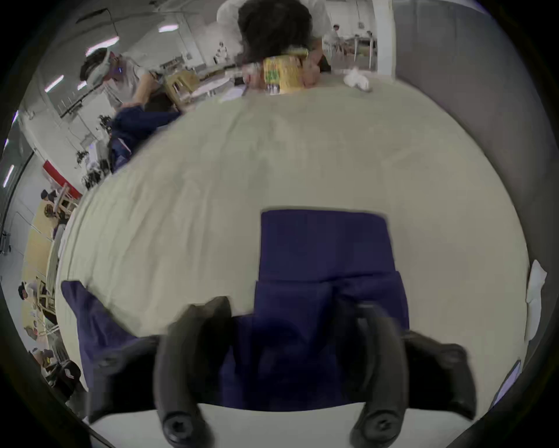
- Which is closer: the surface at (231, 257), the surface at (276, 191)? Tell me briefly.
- Looks like the surface at (231, 257).
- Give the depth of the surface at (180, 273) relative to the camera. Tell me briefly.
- Depth: 14.5 centimeters.
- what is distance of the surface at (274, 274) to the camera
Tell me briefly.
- 12.6 centimeters from the camera.
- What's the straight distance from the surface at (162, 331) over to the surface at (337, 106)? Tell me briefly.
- It's about 41.6 centimeters.
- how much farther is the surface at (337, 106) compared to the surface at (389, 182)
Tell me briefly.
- Depth difference is 9.8 centimeters.
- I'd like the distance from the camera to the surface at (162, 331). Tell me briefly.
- 11.8 centimeters from the camera.
